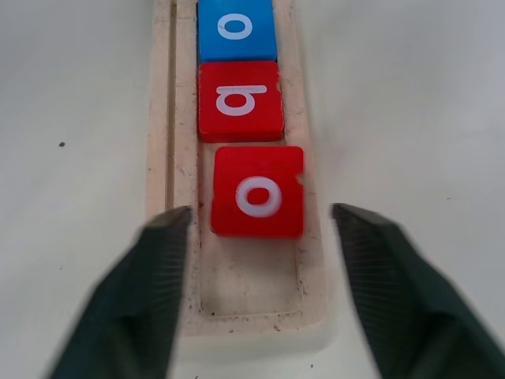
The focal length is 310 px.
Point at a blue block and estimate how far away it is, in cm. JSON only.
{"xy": [235, 28], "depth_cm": 13.1}
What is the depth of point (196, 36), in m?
0.135
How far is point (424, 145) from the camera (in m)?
0.133
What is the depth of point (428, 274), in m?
0.066
